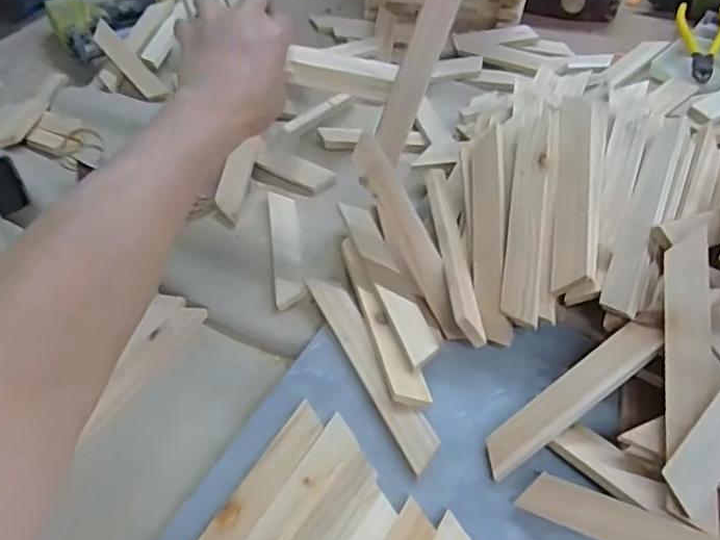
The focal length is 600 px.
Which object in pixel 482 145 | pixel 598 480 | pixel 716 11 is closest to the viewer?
pixel 598 480

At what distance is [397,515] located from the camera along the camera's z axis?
381 millimetres

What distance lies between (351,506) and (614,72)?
55.2cm

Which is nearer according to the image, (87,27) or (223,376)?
(223,376)

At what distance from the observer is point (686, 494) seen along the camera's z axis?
33.5cm

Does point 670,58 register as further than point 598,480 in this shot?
Yes

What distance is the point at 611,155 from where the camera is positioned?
0.48m

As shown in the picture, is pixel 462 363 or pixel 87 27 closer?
pixel 462 363

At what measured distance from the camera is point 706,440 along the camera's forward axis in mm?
340

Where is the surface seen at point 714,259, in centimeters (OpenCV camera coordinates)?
(22.8, -0.7, 38.3)

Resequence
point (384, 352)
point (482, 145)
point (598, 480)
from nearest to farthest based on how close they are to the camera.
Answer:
point (598, 480)
point (384, 352)
point (482, 145)

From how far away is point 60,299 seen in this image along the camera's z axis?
263mm

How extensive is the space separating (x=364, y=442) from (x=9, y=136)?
0.52m

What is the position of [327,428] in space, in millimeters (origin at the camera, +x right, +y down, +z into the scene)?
(-23, 111, 424)

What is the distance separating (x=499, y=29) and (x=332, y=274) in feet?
1.37

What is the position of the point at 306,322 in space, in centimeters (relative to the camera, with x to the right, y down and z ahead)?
(-4.5, 4.4, 50.6)

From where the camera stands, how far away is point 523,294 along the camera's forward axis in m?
0.43

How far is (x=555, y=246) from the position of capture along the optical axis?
0.44 m

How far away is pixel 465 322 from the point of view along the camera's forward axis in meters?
0.43

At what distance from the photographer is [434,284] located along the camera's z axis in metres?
0.47

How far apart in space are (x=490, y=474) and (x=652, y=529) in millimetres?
99

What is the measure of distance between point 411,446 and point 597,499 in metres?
0.12

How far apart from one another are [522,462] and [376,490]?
0.10 metres
